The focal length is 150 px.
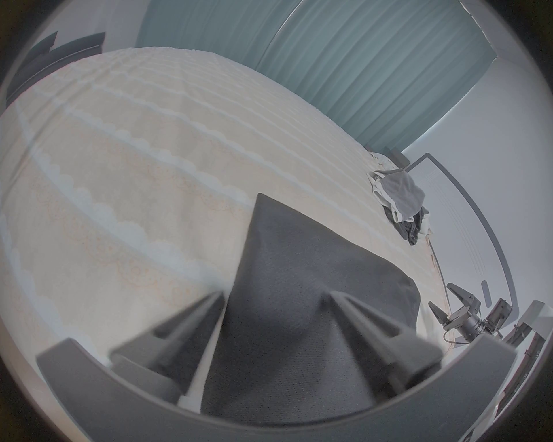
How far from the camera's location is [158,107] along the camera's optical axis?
141 mm

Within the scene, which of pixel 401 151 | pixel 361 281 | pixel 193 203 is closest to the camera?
pixel 193 203

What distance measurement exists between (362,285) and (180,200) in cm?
20.4

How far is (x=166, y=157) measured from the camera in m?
0.117

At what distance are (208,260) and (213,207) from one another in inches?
1.79

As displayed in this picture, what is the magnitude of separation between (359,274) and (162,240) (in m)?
0.195

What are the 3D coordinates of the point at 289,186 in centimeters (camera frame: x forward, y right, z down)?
(19.1, 1.8, -4.5)

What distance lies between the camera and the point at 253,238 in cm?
12.2

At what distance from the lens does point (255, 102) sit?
1.023 ft

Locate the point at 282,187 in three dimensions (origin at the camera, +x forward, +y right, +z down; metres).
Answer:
(0.182, 0.009, -0.042)

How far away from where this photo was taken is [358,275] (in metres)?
0.154

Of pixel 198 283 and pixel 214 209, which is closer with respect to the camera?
pixel 198 283

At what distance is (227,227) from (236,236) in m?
0.010

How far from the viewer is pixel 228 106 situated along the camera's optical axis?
0.230 m

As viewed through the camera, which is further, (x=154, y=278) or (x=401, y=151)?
(x=401, y=151)

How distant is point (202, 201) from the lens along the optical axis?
11.7 cm

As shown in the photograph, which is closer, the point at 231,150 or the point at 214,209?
the point at 214,209

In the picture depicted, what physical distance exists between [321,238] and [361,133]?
169.9 cm

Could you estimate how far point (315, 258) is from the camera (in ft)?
0.449

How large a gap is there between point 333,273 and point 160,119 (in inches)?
10.57

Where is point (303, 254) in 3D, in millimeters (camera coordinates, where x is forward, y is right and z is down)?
(133, 25, 30)

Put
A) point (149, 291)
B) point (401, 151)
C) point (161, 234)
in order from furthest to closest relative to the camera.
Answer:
point (401, 151) → point (161, 234) → point (149, 291)

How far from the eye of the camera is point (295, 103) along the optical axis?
23.58 inches
